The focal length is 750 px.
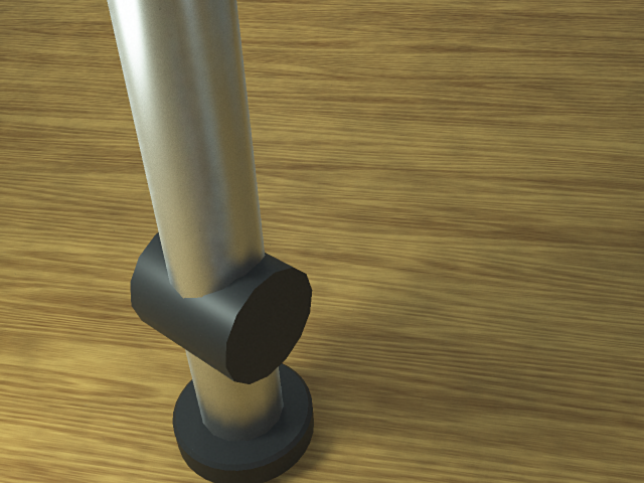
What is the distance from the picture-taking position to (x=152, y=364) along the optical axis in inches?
33.51

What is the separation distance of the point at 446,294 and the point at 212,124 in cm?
48.8

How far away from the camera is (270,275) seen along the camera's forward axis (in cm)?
59.8

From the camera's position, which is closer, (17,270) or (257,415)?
(257,415)

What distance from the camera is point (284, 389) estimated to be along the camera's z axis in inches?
30.30

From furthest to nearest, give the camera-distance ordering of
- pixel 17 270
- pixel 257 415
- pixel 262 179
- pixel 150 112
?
pixel 262 179 > pixel 17 270 > pixel 257 415 > pixel 150 112

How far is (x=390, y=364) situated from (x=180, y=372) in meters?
0.24

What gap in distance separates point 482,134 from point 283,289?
0.67 meters

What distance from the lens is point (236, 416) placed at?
699 millimetres

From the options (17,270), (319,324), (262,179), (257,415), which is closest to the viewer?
(257,415)

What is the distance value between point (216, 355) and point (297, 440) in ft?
0.56

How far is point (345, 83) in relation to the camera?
1.34 meters

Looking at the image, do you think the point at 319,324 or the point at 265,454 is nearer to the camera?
the point at 265,454

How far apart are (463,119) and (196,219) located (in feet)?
2.54

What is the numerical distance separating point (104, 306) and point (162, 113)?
19.33 inches

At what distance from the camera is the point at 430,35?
147.7 cm

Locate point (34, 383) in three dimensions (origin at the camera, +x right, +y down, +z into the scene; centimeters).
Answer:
(-32.2, 16.0, 83.8)

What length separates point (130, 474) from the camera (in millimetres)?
742

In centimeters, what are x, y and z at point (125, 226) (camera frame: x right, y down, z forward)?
(-27.6, -2.1, 105.1)

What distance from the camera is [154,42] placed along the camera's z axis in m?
0.47

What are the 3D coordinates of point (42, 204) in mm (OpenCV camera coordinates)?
(-411, -54, 1101)

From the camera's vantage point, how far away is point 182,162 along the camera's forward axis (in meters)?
0.52

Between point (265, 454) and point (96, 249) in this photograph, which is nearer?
point (265, 454)
